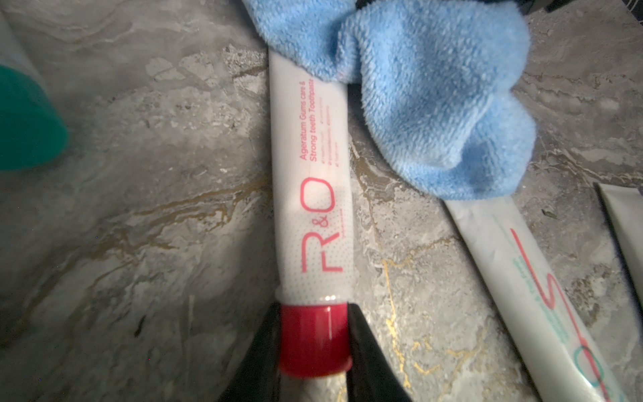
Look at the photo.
Along the camera's viewing axis, the fluffy blue cloth is 0.10 meters out.
The object referred to as the toothpaste tube at 309,102 is roughly 0.12 meters long.
Side to side, the width of the toothpaste tube at 309,102 is about 0.03 meters.
